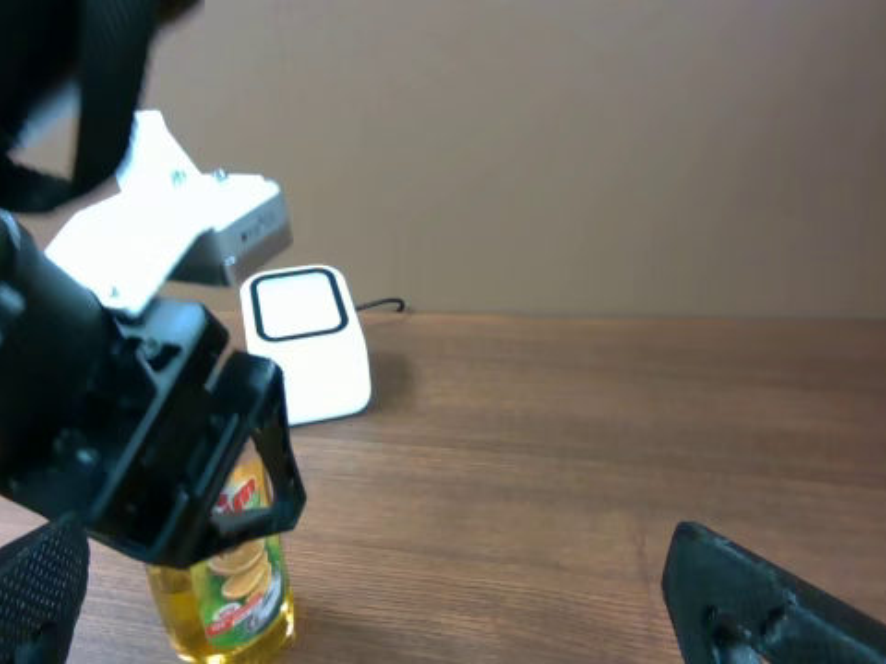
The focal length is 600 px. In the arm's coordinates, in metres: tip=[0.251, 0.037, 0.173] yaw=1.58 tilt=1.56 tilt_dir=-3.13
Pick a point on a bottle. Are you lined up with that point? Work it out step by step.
Bottle: pixel (224, 600)
Going straight down, the gripper lands: below the picture
Error right in the picture ≈ -0.069 m
Error up in the picture ≈ 0.099 m
Picture right, in the arm's axes = (cos(yaw), sin(yaw)) = (cos(1.58), sin(1.58)) = (-0.009, 1.000)
Picture up, in the arm's axes = (-sin(yaw), cos(yaw)) = (-1.000, -0.009)
Move = error right · picture right + error up · picture up = -0.069 · (-0.009, 1.000) + 0.099 · (-1.000, -0.009) = (-0.098, -0.070) m
Target = tip + move = (0.251, 0.037) + (-0.098, -0.070) = (0.153, -0.033) m
Length of the move = √((-0.098)² + (-0.070)²) = 0.120 m
Lined up (within 0.02 m)? 0.120 ≥ 0.02, so no
